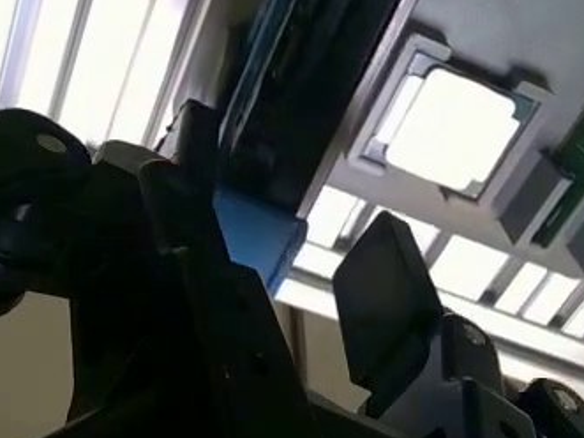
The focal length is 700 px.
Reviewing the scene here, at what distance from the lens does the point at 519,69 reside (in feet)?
0.906

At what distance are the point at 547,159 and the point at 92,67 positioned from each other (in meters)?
0.189

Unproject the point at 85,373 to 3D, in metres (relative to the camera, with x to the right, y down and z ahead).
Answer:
(-0.029, 0.021, 0.094)

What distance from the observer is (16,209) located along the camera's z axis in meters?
0.091

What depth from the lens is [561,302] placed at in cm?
34.6

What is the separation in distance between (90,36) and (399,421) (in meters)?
0.216

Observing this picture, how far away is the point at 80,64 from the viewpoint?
10.92 inches

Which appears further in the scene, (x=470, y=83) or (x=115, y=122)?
(x=115, y=122)

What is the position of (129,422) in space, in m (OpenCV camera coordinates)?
(-0.017, 0.021, 0.072)

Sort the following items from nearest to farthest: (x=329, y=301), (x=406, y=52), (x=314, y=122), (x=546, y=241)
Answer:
(x=314, y=122), (x=406, y=52), (x=546, y=241), (x=329, y=301)

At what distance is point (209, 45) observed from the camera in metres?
0.272

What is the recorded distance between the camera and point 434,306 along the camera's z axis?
0.406 feet

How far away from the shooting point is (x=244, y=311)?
8.7 cm

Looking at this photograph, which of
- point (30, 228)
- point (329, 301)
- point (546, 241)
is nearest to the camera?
point (30, 228)

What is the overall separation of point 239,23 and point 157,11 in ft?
0.104

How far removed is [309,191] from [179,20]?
0.161 metres

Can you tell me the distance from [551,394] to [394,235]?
0.042 meters

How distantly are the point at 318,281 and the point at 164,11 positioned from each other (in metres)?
0.144

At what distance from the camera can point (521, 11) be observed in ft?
0.870

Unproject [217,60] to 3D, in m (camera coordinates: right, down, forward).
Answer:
(-0.030, -0.063, 0.275)

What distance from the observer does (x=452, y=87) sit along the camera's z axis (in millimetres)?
265

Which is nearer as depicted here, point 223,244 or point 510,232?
point 223,244

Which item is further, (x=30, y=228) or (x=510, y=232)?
(x=510, y=232)
